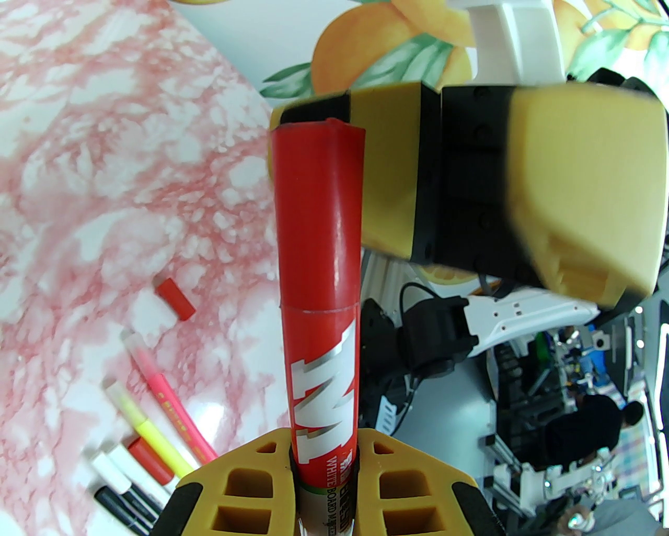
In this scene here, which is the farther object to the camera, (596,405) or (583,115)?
(596,405)

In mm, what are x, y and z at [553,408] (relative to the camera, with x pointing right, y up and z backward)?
(2101, -1270, -2505)

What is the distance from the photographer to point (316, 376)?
0.201 ft

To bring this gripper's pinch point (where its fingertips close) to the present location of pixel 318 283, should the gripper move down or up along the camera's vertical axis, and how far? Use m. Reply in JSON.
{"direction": "up", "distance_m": 0.043}

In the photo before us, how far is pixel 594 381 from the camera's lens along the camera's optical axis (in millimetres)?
2483

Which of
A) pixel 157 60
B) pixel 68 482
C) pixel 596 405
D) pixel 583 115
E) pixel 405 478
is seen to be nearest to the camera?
pixel 583 115

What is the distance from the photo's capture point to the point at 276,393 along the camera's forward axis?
1.096 ft

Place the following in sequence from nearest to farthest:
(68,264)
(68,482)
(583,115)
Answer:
(583,115) → (68,482) → (68,264)

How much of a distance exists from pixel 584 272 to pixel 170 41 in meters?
0.577

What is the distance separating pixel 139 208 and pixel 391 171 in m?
0.279

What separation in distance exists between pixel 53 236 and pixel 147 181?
0.392ft

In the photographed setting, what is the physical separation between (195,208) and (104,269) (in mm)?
128

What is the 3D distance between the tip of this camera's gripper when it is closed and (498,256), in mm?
83

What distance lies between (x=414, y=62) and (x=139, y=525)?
0.666 meters

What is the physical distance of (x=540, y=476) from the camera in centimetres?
71.6

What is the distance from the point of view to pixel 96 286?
9.29 inches

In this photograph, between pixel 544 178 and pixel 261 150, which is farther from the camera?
pixel 261 150

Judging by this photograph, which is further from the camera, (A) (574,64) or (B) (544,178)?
(A) (574,64)

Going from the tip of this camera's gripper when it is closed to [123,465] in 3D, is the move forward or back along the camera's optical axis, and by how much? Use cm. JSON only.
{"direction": "forward", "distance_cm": 9.1}

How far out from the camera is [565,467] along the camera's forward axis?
162.2 cm

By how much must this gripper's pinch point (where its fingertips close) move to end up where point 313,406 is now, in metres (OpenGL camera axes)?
(0.003, 0.020, 0.029)

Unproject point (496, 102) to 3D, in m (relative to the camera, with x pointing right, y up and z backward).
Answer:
(0.059, 0.057, -0.100)

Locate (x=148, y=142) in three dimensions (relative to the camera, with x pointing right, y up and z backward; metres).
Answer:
(-0.190, 0.137, -0.326)

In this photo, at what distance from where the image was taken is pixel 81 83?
27.0 centimetres

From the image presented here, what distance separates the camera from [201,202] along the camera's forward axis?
0.358m

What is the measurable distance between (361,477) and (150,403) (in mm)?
229

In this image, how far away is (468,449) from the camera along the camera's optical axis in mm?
598
